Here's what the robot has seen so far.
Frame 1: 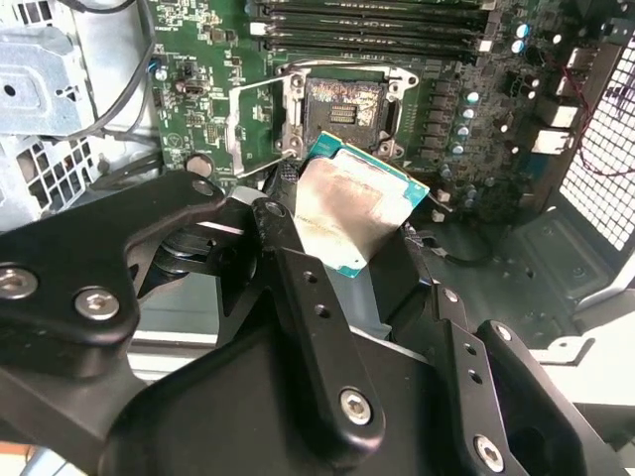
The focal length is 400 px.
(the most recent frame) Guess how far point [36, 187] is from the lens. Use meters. approx. 0.261 m
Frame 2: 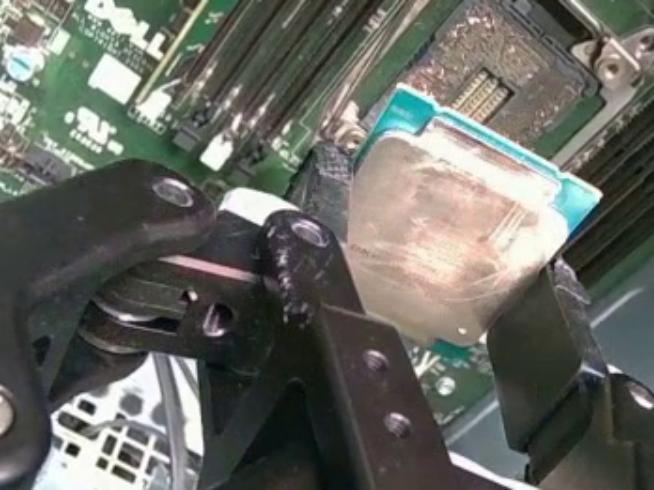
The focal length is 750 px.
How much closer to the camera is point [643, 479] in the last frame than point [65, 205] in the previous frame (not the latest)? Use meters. 0.205 m
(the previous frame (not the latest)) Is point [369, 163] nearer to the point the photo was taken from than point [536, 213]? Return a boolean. true
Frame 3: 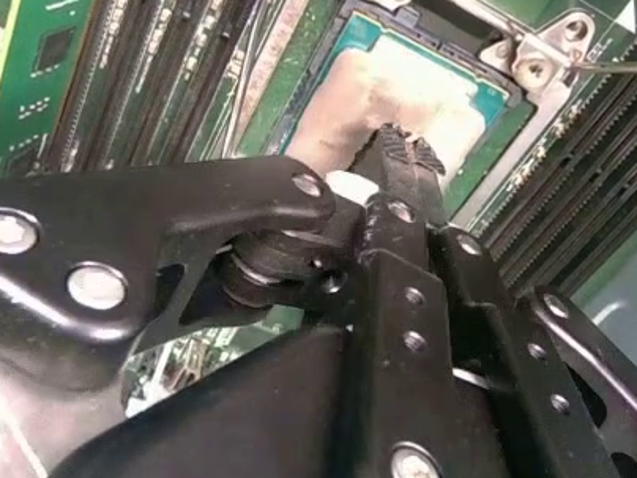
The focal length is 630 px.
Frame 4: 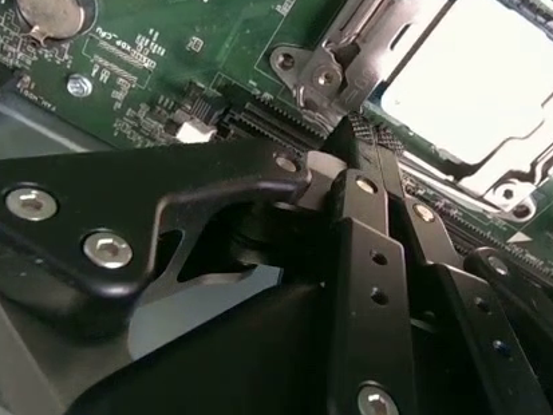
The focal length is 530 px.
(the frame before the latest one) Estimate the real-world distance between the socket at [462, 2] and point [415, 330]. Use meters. approx. 0.093 m
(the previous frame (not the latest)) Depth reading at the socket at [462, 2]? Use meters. approx. 0.143 m
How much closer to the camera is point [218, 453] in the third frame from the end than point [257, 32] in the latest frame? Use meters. 0.054 m
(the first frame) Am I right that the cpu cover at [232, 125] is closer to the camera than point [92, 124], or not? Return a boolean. false
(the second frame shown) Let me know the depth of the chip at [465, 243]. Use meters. approx. 0.142 m
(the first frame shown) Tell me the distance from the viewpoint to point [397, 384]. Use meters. approx. 0.080 m
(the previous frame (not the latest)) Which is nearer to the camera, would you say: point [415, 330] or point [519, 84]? point [415, 330]
